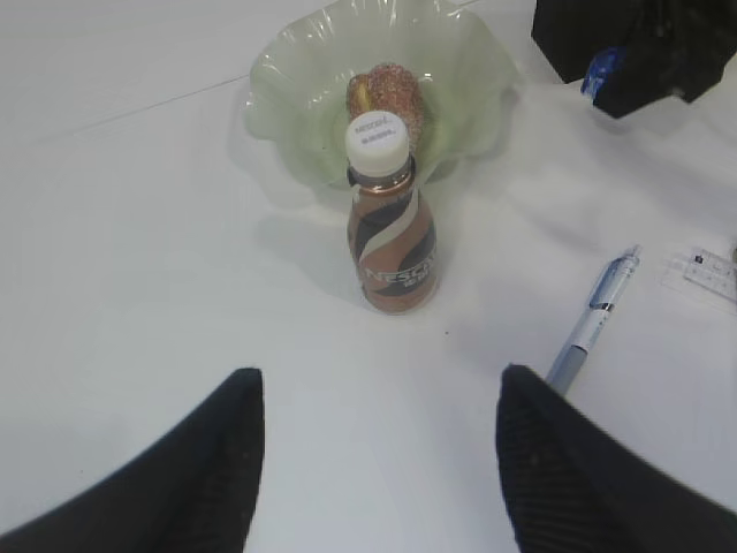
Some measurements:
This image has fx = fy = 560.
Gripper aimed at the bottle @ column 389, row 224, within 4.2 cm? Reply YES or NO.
YES
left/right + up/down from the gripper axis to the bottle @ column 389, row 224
0.8 cm to the right and 2.3 cm down
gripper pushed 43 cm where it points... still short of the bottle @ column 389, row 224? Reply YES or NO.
NO
